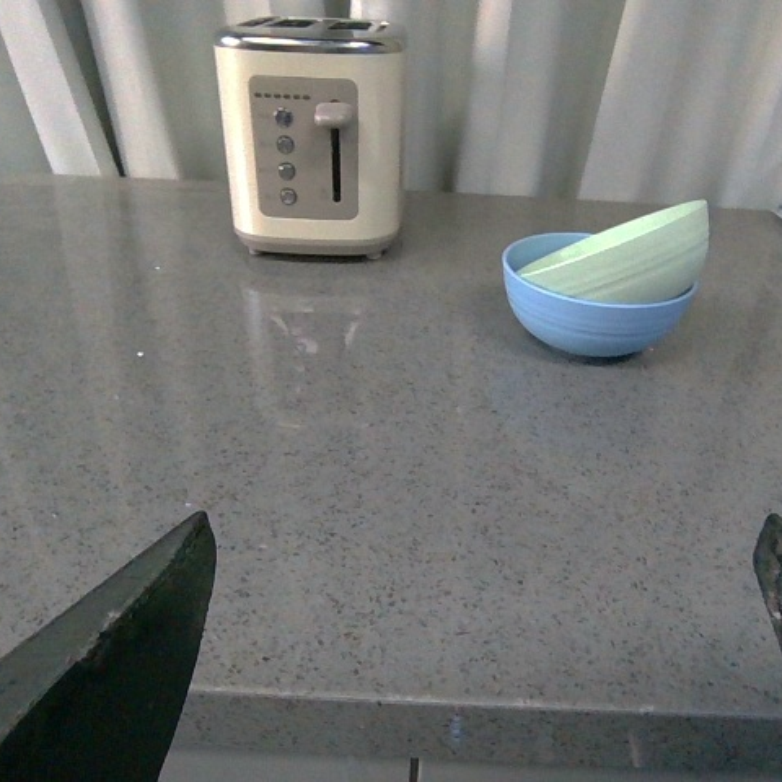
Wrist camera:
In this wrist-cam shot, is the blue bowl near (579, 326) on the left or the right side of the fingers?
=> right
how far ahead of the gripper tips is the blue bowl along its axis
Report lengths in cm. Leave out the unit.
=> 30.8
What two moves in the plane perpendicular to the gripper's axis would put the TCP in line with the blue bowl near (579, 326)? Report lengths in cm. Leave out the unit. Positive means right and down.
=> [9.5, 9.8]
